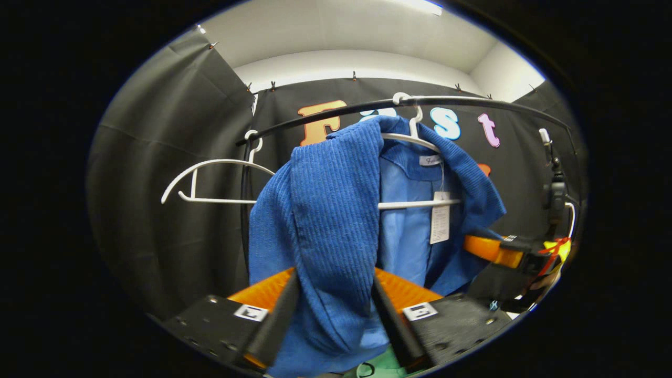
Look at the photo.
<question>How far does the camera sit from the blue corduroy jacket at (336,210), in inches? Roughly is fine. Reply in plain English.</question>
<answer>The camera is separated from the blue corduroy jacket at (336,210) by 5in.</answer>
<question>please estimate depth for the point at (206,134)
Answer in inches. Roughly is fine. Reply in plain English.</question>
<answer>The distance between the lens and the point at (206,134) is 21in.</answer>
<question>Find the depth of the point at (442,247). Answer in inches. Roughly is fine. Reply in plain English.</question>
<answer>Along the camera's viewing axis, the point at (442,247) is 9in out.</answer>
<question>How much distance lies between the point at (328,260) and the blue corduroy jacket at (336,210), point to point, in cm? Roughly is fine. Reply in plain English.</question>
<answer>Measured point to point, the point at (328,260) and the blue corduroy jacket at (336,210) are 4cm apart.</answer>
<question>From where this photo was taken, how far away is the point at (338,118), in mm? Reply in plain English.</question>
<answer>The z-distance from the camera to the point at (338,118) is 823mm.</answer>
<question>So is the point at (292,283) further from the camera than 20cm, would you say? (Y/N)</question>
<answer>N</answer>
